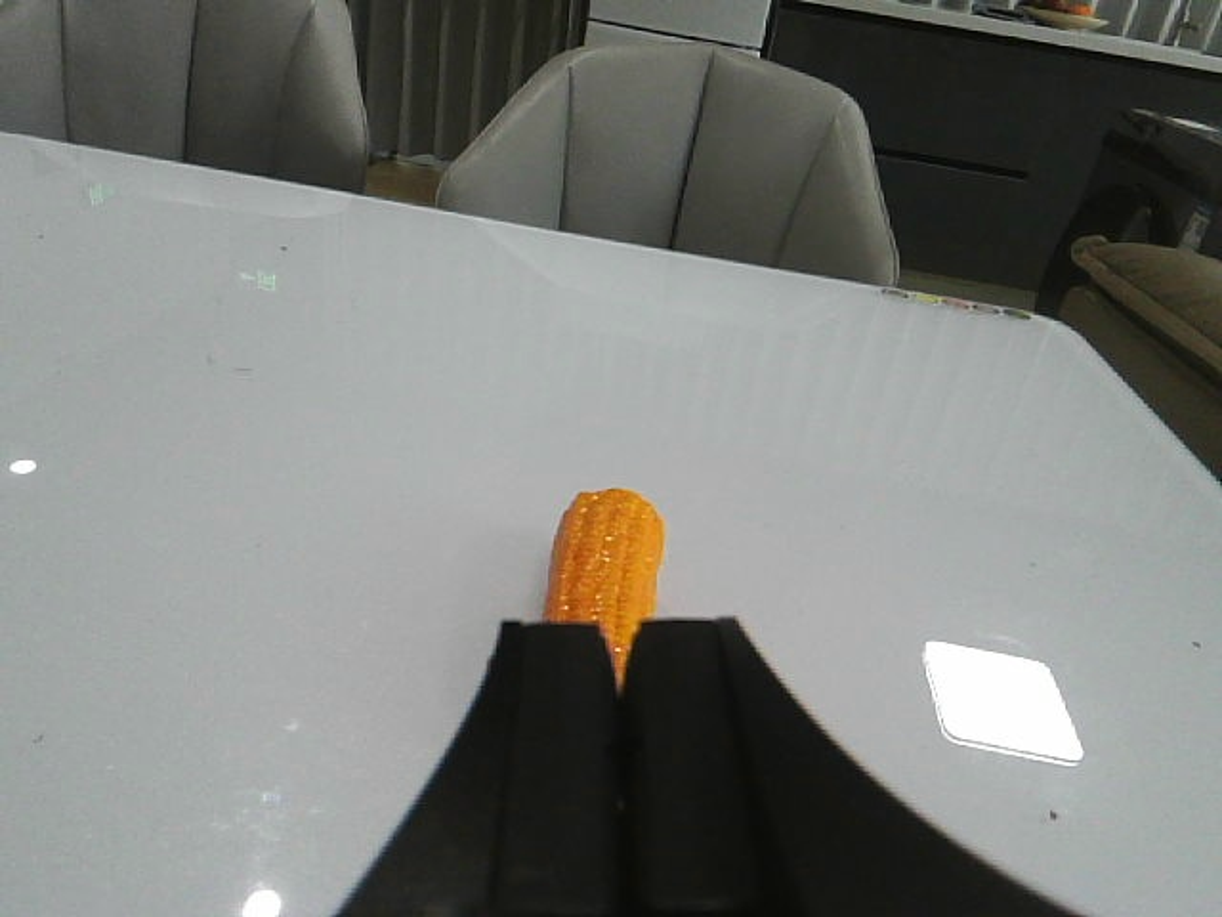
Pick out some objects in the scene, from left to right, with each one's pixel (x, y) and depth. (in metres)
- gray upholstered chair: [256, 86], 1.124 m
- orange corn cob: [608, 545], 0.376 m
- gray upholstered chair: [715, 151], 1.023 m
- white square: [993, 702], 0.390 m
- brown cushion: [1179, 293], 1.390 m

